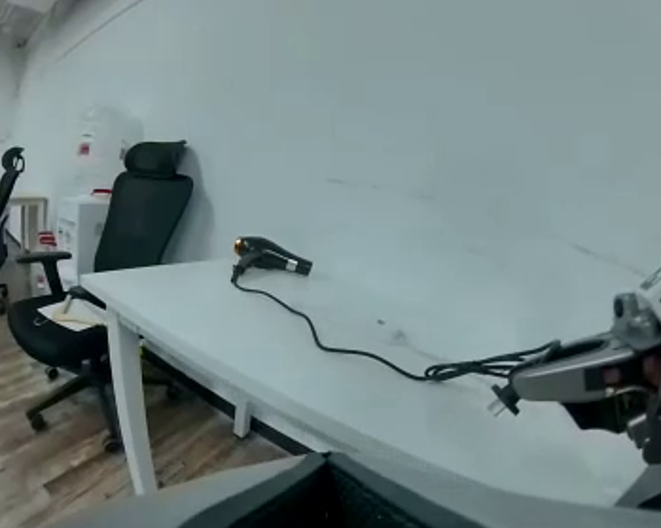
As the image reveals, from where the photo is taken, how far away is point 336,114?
87.9 cm

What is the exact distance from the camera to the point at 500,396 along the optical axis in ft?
0.71

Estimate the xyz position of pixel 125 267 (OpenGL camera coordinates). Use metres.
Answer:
(-0.844, 0.010, -1.047)

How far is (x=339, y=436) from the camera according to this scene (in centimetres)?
26.4

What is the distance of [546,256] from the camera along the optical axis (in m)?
0.66

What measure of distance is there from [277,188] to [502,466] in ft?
3.15

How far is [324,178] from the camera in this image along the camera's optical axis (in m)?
0.91

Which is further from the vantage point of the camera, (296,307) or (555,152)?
(555,152)

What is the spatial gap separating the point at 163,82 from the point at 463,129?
53.86 inches

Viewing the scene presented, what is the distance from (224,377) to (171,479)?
88.4 centimetres

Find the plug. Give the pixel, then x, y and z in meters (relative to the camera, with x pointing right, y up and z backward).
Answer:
[506,396], at (0.157, -0.112, -0.210)

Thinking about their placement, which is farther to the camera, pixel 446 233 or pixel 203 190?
pixel 203 190

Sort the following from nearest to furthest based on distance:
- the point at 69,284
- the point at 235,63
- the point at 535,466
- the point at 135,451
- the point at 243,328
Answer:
the point at 535,466 < the point at 243,328 < the point at 135,451 < the point at 235,63 < the point at 69,284

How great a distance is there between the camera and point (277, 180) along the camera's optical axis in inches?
38.48

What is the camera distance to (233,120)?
3.425 feet

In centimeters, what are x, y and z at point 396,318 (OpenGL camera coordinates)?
(17.7, -14.4, -73.8)

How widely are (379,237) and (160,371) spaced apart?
134.6 cm

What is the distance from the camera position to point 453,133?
2.446 feet
